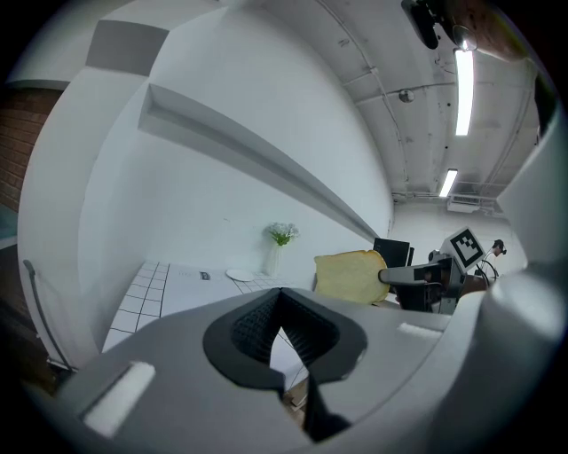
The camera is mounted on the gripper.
please estimate depth for the bread @ (347, 275)
Measure in cm. Number only.
Answer:
23.3
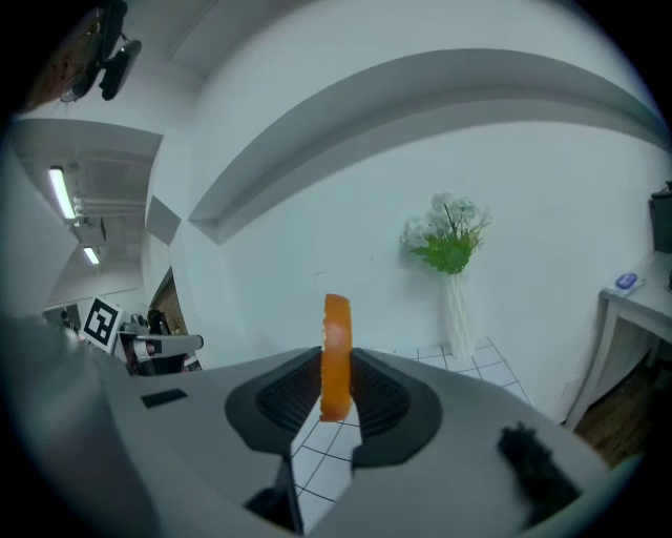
please estimate depth for the surface at (310, 398)
Measure in cm. Number only.
Answer:
8.6
